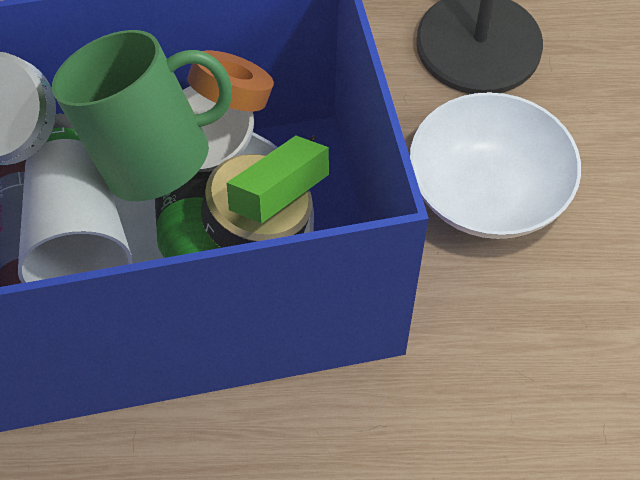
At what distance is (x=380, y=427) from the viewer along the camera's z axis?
1052 millimetres

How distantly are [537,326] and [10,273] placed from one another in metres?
0.448

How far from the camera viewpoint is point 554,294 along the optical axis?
111.9 centimetres

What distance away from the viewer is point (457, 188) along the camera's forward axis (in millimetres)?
1169

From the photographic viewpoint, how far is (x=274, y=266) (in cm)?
90.9

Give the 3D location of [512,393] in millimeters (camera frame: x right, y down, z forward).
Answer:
(161, 128, 1070)

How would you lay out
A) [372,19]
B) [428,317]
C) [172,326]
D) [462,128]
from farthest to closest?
[372,19], [462,128], [428,317], [172,326]

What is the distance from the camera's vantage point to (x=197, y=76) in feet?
3.329

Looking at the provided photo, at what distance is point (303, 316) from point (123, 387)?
161 millimetres

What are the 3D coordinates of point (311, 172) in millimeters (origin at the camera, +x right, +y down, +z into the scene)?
(-7, -52, 990)

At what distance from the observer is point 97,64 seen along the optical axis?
97.4 centimetres

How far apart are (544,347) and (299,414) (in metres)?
0.218

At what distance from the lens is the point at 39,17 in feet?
3.313

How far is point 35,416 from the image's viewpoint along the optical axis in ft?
3.393

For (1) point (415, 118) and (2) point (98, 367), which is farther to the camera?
(1) point (415, 118)

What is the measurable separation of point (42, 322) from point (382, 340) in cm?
28.9

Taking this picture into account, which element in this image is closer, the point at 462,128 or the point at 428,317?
the point at 428,317

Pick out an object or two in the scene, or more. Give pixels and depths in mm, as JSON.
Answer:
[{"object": "bowl", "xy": [495, 165], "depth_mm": 1183}, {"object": "block", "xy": [278, 179], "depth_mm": 961}]
